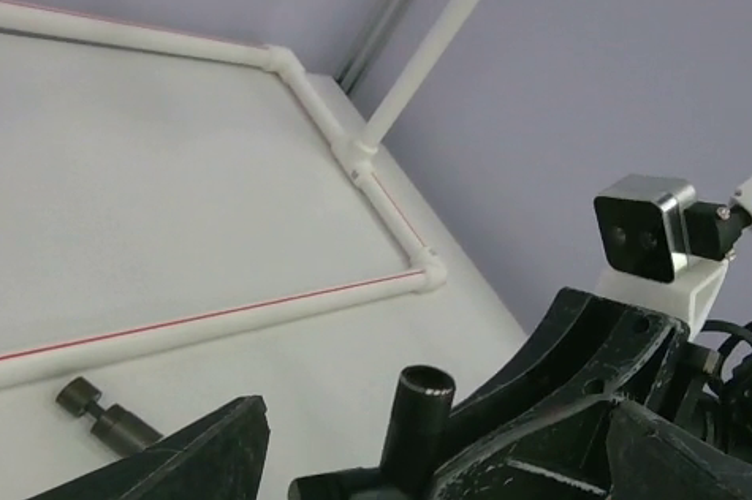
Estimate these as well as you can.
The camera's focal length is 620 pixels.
| the stubby cylinder at x=423, y=402 lateral position vs fingertips (mm; positive means right) | -3 |
| gripper approach offset of the stubby cylinder at x=423, y=402 (mm) | 33 |
